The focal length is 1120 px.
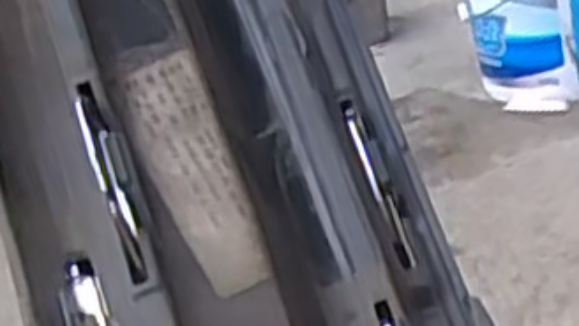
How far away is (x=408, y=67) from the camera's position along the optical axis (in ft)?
6.048

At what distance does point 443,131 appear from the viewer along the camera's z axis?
150.7 centimetres

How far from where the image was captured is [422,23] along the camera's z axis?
6.936 ft

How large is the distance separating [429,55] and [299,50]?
165.2 cm

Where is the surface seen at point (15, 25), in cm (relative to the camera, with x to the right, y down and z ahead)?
(-5.7, -2.9, 23.5)

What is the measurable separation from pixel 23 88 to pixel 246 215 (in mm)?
53

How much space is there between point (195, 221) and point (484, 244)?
94.7 centimetres

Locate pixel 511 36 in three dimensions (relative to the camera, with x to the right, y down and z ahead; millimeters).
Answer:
(305, -175, 1519)

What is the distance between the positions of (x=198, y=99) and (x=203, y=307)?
1.72 inches

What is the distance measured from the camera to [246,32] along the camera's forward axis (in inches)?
9.59

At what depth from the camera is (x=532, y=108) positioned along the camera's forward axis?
151.8 cm

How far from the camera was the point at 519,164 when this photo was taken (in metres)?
1.339

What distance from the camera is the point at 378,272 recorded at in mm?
223

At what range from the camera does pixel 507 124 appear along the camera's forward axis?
4.897 ft

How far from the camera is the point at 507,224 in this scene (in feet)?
3.841

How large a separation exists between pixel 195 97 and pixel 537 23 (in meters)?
1.325

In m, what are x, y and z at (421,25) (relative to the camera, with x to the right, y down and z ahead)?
(0.251, -0.263, 2.113)
